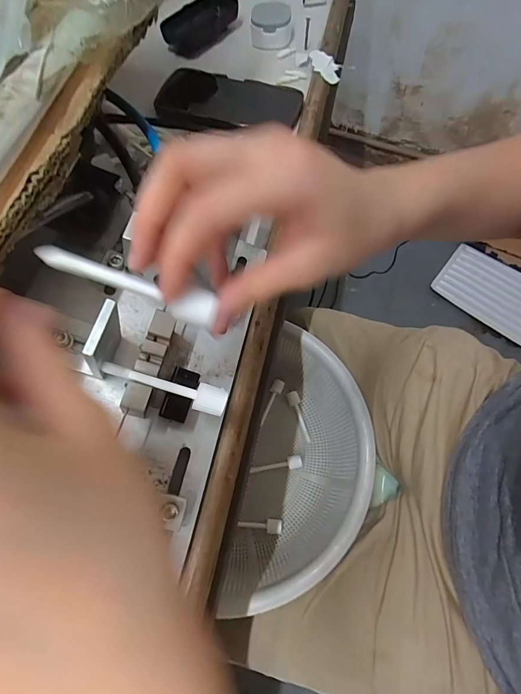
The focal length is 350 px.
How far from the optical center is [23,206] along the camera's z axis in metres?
0.183

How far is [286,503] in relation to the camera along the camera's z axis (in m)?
0.516

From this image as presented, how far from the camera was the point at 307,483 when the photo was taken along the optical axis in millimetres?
527

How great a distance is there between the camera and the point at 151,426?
0.249 metres

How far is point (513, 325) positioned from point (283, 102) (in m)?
1.056

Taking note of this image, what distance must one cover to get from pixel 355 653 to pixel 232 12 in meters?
0.792

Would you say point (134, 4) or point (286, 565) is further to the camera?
point (286, 565)

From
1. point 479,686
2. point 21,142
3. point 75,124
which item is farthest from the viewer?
point 479,686

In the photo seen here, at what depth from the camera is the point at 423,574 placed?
348 millimetres

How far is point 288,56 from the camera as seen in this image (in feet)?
1.545

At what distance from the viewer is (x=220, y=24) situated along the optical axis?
51.2 centimetres

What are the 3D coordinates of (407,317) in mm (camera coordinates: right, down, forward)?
(495, -95, 1188)

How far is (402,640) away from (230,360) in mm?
308

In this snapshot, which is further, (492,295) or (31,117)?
(492,295)

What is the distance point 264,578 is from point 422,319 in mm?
1002

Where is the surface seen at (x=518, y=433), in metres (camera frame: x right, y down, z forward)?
(0.232, 0.078, 0.314)

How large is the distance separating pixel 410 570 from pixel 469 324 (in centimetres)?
99.2

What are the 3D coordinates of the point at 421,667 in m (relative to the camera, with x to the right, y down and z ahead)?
(0.143, 0.286, 0.308)

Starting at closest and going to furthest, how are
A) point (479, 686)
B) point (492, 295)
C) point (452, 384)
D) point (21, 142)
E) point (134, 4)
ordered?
point (21, 142)
point (134, 4)
point (479, 686)
point (452, 384)
point (492, 295)

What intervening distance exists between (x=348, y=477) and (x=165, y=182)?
0.430 m

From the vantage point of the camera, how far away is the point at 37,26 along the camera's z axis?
238 mm

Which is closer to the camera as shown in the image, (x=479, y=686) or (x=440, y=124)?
(x=479, y=686)

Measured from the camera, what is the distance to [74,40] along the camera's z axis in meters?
0.210
